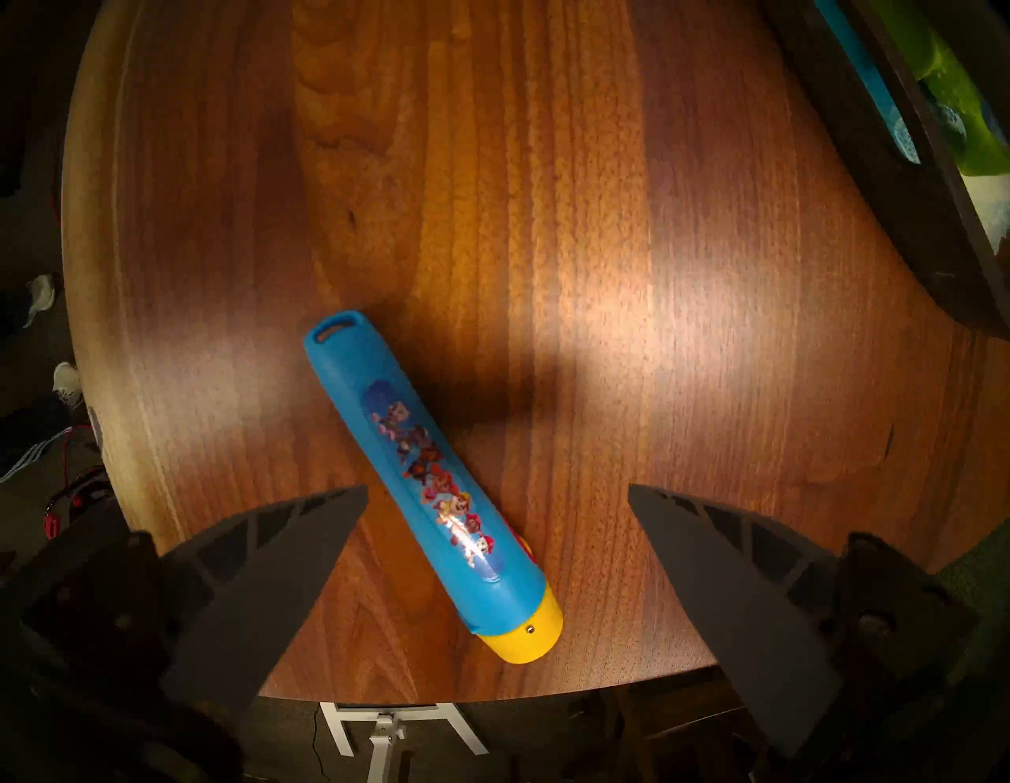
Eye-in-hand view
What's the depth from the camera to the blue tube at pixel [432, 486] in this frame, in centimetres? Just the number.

13.0

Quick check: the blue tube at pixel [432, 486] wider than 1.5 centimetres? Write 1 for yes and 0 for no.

1

